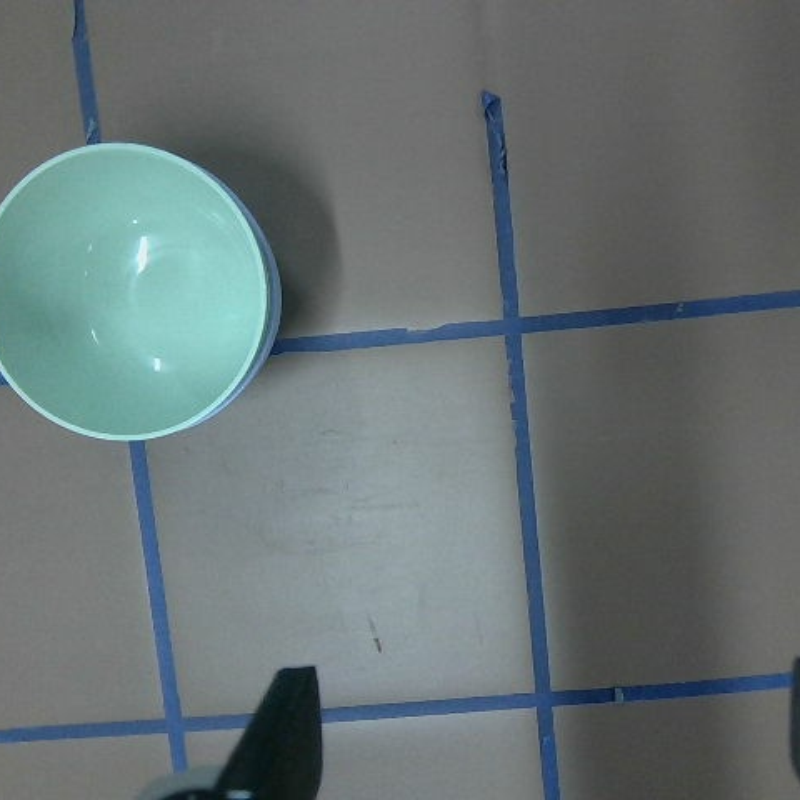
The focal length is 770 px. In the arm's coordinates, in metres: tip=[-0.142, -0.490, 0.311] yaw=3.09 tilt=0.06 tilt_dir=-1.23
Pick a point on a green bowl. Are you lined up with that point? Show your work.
Green bowl: at (130, 290)
Where the gripper would land: (525, 464)
Gap right in the picture ≈ -0.233 m
Gap up in the picture ≈ 0.112 m
Picture right, in the arm's axes = (cos(yaw), sin(yaw)) = (cos(3.09), sin(3.09)) = (-0.999, 0.052)
Picture up, in the arm's axes = (-sin(yaw), cos(yaw)) = (-0.052, -0.999)
Move = gap right · picture right + gap up · picture up = -0.233 · (-0.999, 0.052) + 0.112 · (-0.052, -0.999) = (0.227, -0.124) m
Target = tip + move = (-0.142, -0.490) + (0.227, -0.124) = (0.085, -0.614) m
Length of the move = √(0.227² + (-0.124)²) = 0.259 m
Lined up (within 0.02 m)? 0.259 ≥ 0.02, so no
